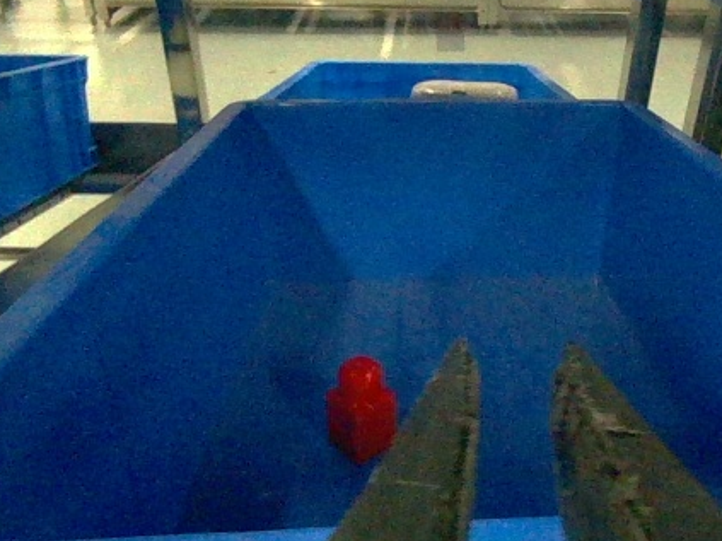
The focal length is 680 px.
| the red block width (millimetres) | 43 |
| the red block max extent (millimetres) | 64 |
